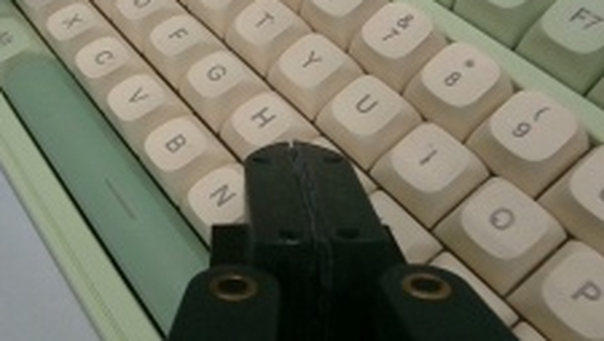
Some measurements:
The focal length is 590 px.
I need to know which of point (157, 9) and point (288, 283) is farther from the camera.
Point (157, 9).
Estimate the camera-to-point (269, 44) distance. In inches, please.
5.8 in.
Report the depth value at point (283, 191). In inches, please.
3.5 in.
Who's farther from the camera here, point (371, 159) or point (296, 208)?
Point (371, 159).
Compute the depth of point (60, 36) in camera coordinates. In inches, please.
6.3 in.
